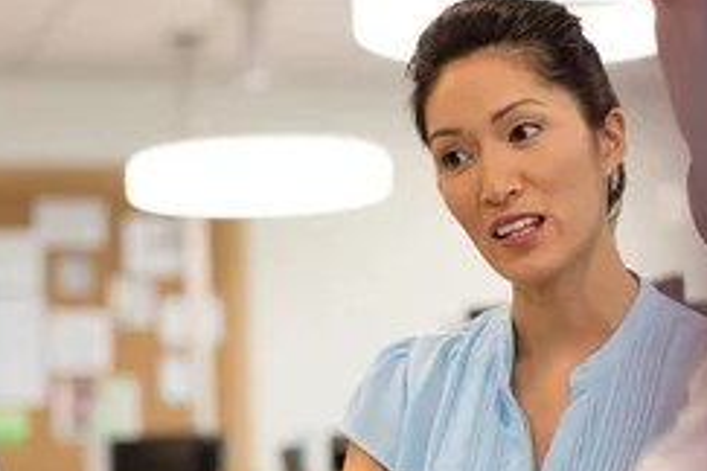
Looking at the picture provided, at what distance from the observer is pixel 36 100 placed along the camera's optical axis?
27.5 feet

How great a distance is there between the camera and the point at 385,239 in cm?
856

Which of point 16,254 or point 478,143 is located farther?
point 16,254

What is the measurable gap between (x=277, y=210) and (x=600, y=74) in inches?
123

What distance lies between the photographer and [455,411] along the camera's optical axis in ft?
6.06

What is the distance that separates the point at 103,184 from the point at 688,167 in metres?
7.44

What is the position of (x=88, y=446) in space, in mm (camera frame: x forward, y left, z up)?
(8294, 985, -786)

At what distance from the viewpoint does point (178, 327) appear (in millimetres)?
8493

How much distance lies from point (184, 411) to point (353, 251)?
0.89 metres

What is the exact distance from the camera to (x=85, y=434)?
8.37 m

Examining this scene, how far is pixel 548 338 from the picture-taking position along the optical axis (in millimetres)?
1852

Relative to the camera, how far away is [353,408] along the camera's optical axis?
6.30 ft

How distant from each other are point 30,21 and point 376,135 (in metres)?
1.74

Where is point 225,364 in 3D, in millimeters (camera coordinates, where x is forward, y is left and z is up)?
(8477, 487, -494)

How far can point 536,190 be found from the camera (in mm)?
1840

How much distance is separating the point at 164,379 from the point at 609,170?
263 inches

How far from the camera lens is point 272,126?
863cm

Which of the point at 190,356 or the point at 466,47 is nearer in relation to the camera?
the point at 466,47

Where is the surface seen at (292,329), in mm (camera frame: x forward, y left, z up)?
(8532, 234, -363)

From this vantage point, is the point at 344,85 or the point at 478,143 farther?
the point at 344,85

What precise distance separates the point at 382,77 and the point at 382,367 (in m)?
6.60
